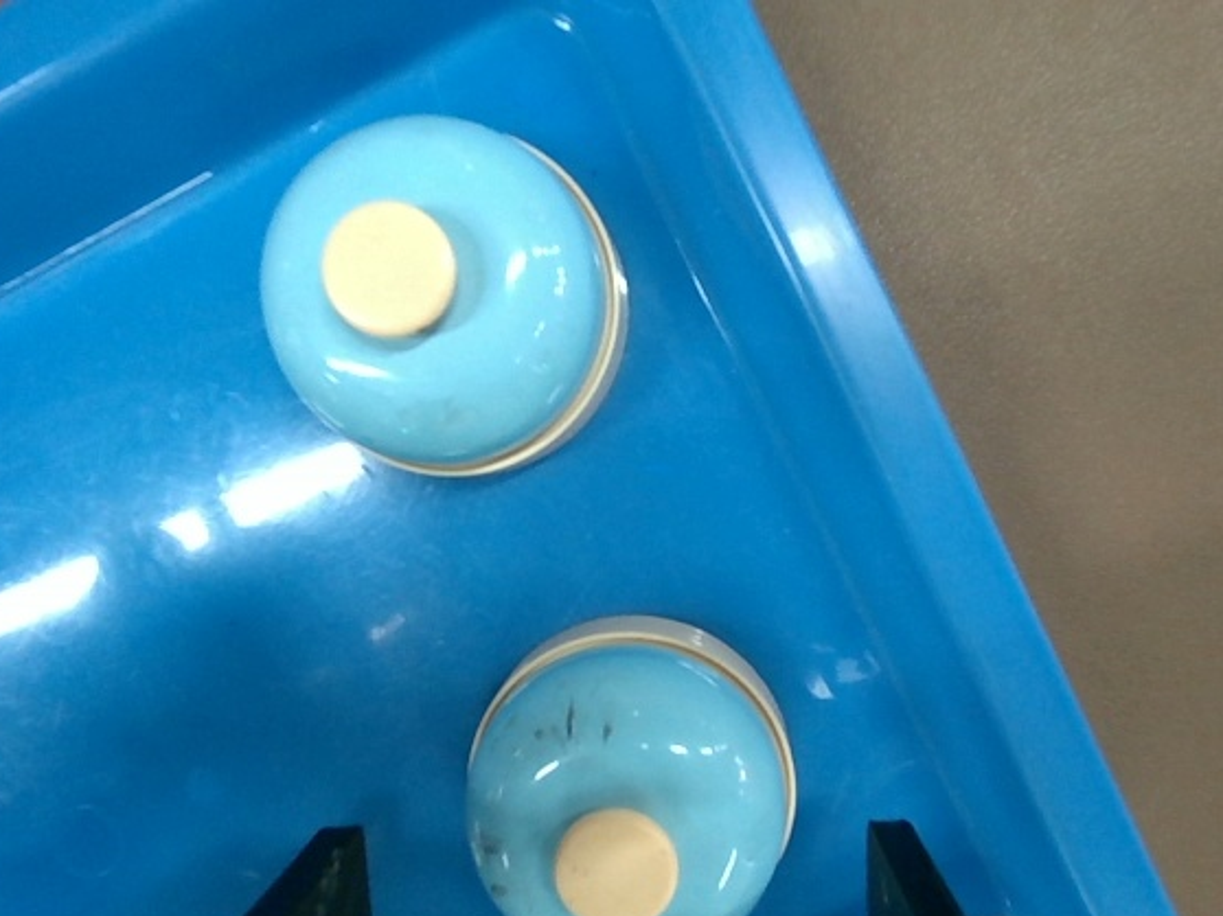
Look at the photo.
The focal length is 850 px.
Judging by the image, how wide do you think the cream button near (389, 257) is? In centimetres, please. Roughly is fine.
2 centimetres
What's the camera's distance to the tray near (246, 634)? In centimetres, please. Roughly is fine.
18 centimetres
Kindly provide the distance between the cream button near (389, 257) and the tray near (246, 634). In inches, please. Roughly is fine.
4 inches
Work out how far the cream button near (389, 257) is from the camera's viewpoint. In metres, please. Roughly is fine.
0.13 metres
